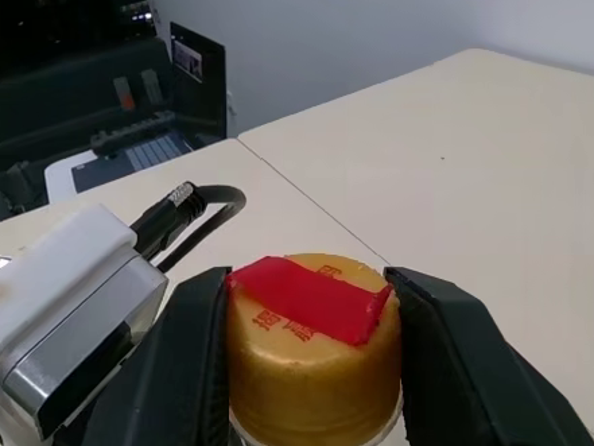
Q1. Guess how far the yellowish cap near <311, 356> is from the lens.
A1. ~7.7 centimeters

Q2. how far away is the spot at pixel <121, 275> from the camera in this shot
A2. ~11.5 centimeters

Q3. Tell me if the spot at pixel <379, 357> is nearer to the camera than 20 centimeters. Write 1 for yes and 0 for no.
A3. 1

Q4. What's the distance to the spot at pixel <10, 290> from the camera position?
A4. ~10.3 centimeters

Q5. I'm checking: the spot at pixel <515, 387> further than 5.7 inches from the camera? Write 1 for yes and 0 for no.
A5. 0

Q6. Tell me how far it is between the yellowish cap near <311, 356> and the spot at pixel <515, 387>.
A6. ~2.7 centimeters

